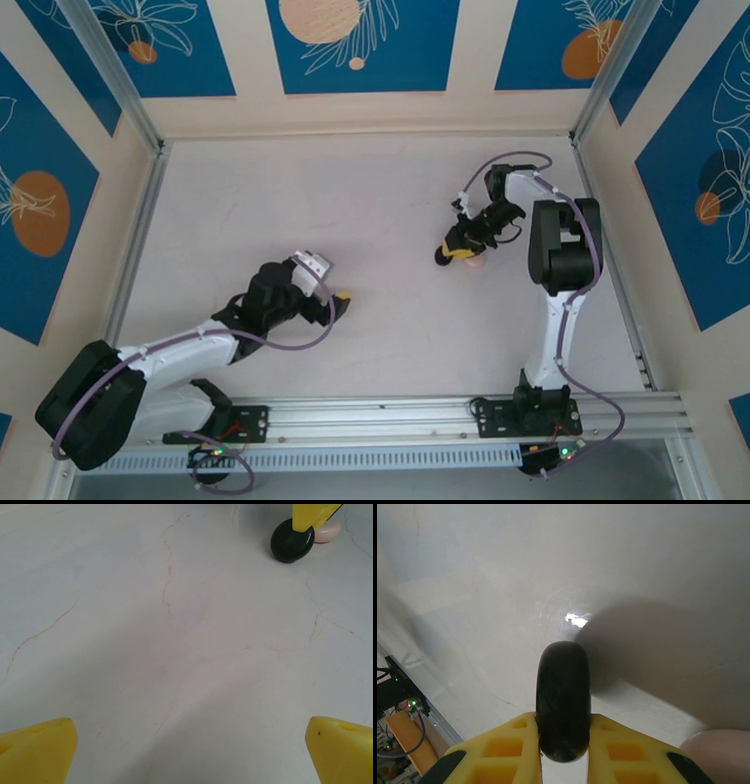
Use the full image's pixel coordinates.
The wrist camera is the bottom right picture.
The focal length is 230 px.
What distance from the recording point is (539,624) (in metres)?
0.124

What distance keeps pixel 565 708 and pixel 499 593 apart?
3.47 inches

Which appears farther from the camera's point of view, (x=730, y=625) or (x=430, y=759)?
(x=430, y=759)

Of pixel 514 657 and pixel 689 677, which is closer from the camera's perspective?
pixel 689 677

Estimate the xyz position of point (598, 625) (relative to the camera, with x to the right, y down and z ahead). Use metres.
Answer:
(0.016, -0.008, 0.099)

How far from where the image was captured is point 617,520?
75 mm

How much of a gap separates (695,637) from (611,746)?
4.5 cm

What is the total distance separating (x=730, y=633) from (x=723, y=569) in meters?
0.019

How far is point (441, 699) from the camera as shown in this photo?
38.2 centimetres

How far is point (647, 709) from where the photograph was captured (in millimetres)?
101

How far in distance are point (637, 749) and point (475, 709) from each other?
0.805ft

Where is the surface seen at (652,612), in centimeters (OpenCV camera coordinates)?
(3.2, -1.1, 8.1)

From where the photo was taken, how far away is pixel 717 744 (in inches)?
2.87

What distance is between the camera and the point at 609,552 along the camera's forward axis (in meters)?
0.081

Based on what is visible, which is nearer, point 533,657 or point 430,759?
point 533,657

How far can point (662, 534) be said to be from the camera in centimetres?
6.8

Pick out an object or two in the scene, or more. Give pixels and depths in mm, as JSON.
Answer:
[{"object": "black round charging case", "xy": [563, 697], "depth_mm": 78}]

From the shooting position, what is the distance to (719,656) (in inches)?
2.84
